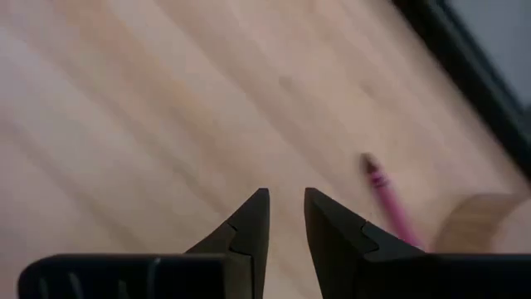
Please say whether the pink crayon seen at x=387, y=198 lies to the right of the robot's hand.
Yes
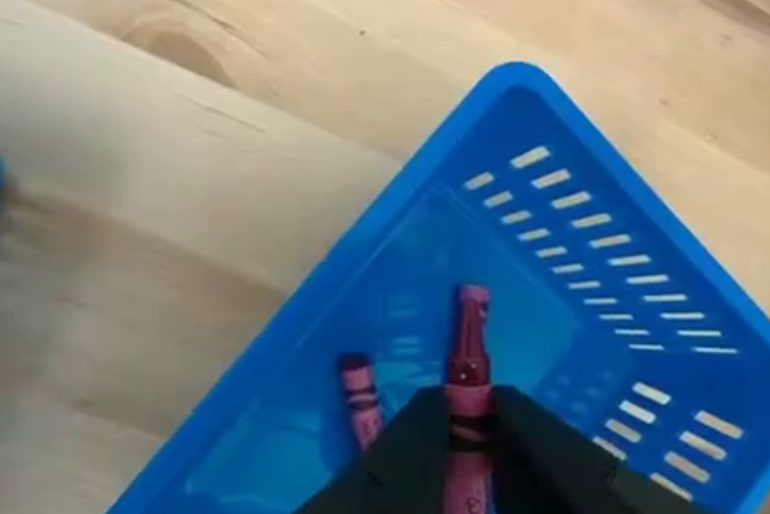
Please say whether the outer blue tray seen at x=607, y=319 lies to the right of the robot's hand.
Yes
